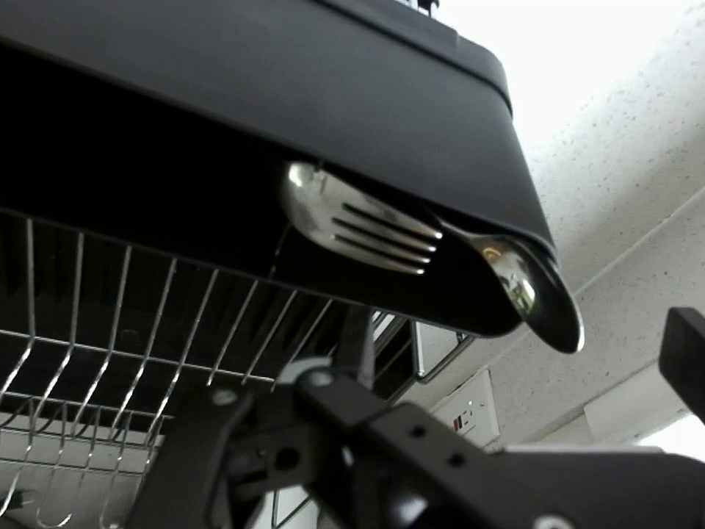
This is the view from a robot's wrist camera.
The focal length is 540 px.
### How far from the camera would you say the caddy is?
The image puts the caddy at a depth of 0.196 m.

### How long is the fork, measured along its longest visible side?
In real life, the fork is about 0.052 m long.

